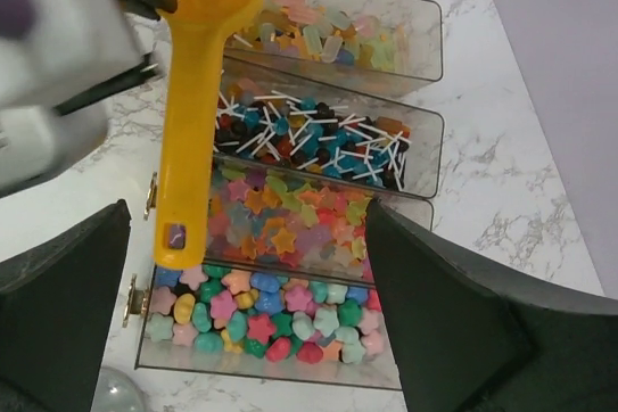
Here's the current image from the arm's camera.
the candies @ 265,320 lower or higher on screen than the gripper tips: lower
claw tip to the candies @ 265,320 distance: 23.7 cm
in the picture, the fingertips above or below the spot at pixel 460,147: below
